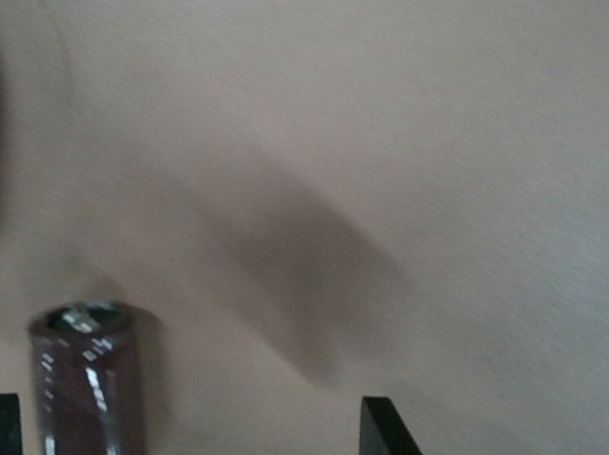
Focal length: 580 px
Does the dark brown electrolytic capacitor appear on the left or right relative to the tool tip?
left

